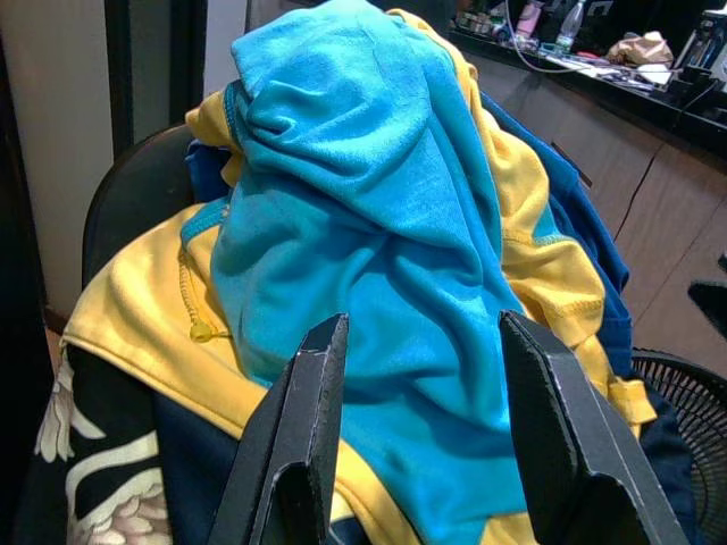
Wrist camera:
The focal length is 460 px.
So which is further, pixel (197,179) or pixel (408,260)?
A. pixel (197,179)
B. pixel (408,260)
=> A
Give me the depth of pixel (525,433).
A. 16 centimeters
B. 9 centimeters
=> B
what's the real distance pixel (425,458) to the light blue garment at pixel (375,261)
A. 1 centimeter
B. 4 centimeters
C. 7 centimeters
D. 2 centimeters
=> C
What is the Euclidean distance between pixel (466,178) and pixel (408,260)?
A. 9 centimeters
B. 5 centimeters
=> B
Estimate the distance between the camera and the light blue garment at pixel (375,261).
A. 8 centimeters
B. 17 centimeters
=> B
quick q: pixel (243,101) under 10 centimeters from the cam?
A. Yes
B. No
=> B
